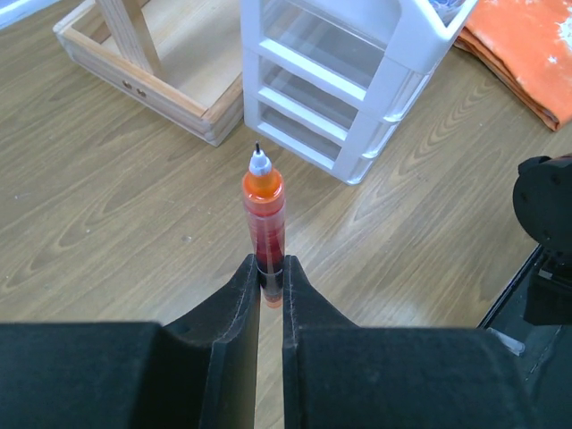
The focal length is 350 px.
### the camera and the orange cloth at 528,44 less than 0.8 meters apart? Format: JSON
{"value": true}

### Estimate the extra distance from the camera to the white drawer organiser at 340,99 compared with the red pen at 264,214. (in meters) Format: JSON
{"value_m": 0.248}

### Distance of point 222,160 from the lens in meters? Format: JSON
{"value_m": 0.437}

